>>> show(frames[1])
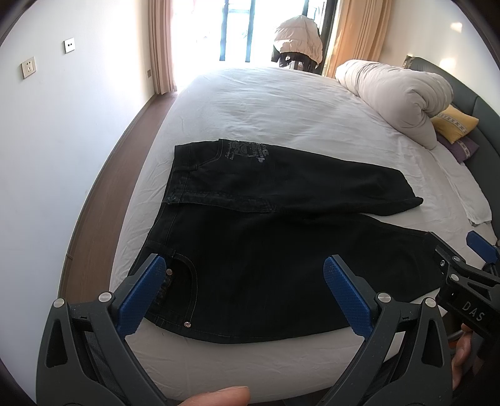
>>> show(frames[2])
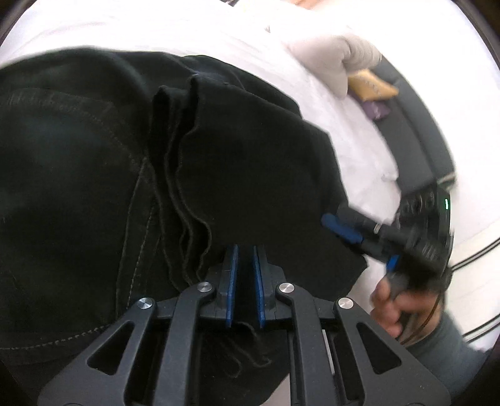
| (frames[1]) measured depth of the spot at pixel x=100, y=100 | 93.6 centimetres |
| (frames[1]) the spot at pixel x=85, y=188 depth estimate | 94.6 centimetres |
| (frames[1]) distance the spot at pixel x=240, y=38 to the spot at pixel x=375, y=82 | 193.3 centimetres |
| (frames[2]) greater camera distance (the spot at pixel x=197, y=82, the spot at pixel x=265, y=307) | the spot at pixel x=197, y=82 |
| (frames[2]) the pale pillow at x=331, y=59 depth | 81.4 centimetres |
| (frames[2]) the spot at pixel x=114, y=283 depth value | 8.5 centimetres |
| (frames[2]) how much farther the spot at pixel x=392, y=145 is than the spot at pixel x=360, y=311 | 130.7 centimetres |
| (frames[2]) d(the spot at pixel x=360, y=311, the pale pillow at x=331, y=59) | 123.4 centimetres |
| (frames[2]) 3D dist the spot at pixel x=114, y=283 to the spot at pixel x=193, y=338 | 6.7 centimetres |
